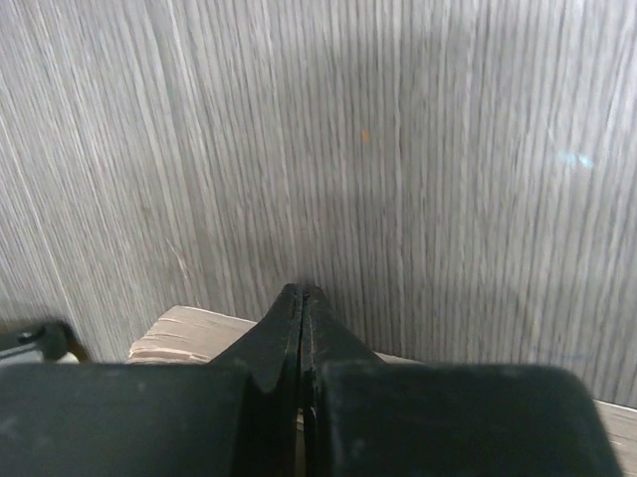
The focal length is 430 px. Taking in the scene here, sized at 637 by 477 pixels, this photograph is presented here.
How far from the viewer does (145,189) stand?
156 millimetres

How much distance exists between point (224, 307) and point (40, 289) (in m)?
0.10

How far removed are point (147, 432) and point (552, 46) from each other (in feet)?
0.37

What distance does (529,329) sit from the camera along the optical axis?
129mm

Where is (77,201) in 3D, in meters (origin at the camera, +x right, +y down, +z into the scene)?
(-0.097, -0.015, 0.170)

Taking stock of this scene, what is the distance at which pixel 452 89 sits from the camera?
111 mm

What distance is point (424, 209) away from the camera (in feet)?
0.41

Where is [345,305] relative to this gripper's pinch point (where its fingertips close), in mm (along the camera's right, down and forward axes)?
(15, 3, -2)

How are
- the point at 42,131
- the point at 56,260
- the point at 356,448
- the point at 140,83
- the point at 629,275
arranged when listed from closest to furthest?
1. the point at 356,448
2. the point at 629,275
3. the point at 140,83
4. the point at 42,131
5. the point at 56,260

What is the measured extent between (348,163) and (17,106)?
0.13 metres

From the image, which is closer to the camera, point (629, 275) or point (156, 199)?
point (629, 275)

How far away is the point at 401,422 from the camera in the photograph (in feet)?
0.10

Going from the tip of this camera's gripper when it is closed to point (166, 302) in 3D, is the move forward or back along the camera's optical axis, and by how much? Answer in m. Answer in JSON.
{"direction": "forward", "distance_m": 0.026}

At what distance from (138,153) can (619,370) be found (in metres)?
0.17

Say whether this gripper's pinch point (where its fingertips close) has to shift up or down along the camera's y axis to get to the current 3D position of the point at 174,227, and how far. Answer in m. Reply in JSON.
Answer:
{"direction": "up", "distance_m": 0.024}

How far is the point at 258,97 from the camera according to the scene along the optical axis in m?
0.13

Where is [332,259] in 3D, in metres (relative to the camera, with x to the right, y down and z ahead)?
(0.005, 0.007, 0.142)

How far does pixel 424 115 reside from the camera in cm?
11.6

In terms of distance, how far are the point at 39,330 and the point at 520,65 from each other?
214mm

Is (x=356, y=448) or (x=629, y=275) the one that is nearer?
(x=356, y=448)

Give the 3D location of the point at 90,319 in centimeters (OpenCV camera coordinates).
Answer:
(-10.6, 3.8, 19.5)

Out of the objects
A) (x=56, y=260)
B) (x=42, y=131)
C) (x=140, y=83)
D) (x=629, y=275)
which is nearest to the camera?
(x=629, y=275)

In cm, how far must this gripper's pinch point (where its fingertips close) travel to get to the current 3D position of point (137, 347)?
6.3

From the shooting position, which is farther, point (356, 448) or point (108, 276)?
point (108, 276)

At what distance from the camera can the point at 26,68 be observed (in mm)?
152

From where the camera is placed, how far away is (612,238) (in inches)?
4.40

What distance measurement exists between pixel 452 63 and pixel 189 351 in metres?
0.12
